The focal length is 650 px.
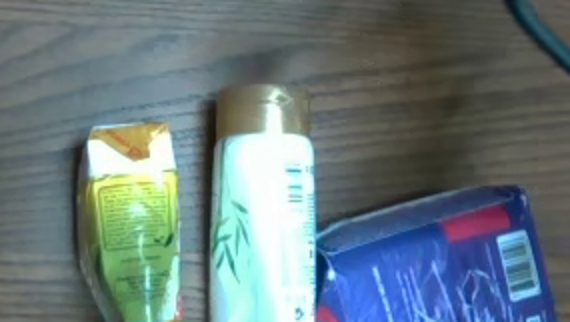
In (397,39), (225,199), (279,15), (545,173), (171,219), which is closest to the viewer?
(171,219)

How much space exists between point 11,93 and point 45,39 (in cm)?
3.4

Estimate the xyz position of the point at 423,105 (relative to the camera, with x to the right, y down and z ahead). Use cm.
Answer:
(7.7, -3.2, 40.2)

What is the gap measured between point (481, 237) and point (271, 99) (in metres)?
0.12

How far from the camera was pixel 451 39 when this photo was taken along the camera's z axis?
0.41m

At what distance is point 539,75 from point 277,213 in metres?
0.21

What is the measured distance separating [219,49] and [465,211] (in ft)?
0.50

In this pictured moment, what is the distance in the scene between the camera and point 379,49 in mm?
396

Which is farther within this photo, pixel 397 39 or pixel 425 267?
pixel 397 39

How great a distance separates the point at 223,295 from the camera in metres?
0.32

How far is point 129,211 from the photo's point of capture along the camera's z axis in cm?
28.0

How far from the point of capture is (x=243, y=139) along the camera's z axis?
1.035ft

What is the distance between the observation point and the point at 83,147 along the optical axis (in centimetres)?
30.0

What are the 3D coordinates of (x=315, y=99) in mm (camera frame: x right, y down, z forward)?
(15, -35, 379)

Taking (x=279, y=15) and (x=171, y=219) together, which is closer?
(x=171, y=219)

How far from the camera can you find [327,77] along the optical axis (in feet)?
1.26

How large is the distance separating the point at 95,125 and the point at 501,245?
21.3 centimetres

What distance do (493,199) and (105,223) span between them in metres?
0.20

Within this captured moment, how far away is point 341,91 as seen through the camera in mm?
385

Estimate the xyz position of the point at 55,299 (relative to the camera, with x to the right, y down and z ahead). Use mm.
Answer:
(-118, 71, 318)

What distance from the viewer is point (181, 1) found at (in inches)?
14.05

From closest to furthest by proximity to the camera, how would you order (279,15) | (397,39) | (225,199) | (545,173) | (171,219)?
1. (171,219)
2. (225,199)
3. (279,15)
4. (397,39)
5. (545,173)

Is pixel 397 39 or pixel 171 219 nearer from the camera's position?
pixel 171 219
